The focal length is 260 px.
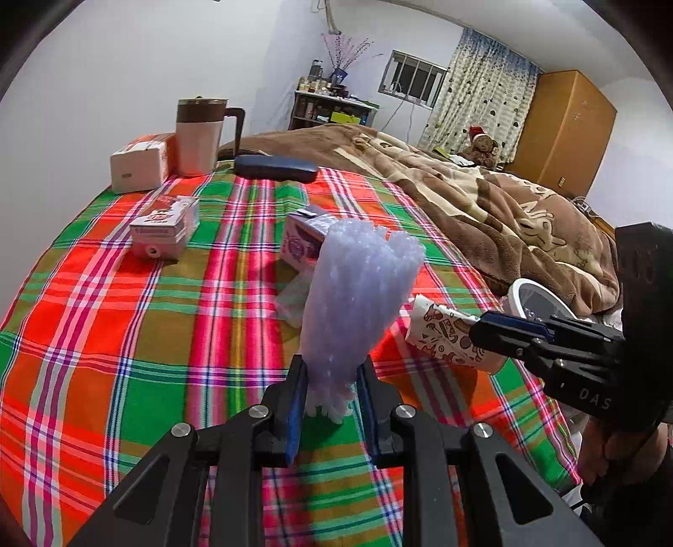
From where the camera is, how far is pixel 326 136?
80.6 cm

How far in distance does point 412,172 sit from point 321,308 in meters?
0.904

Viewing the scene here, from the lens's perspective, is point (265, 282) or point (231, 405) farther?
point (265, 282)

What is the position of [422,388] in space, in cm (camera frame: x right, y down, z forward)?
(6.7, 7.1, 18.1)

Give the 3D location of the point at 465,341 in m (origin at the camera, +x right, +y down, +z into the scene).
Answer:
(0.094, 0.033, 0.166)

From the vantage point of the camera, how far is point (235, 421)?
0.073 metres

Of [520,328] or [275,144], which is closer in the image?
[520,328]

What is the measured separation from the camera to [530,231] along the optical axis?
76.1 cm

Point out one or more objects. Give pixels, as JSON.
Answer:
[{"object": "white foam net sleeve", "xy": [358, 295]}]

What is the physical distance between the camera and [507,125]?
1.717 metres

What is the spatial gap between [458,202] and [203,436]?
0.927 metres

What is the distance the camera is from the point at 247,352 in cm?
16.9

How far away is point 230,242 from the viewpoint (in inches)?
9.77

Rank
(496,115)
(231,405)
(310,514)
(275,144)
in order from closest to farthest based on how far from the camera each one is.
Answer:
(310,514) < (231,405) < (275,144) < (496,115)

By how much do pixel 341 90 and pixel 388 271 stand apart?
2610 mm

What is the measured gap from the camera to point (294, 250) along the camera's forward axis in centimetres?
22.5

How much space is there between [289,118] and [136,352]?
8.024ft

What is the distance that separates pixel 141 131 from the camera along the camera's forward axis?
670 millimetres
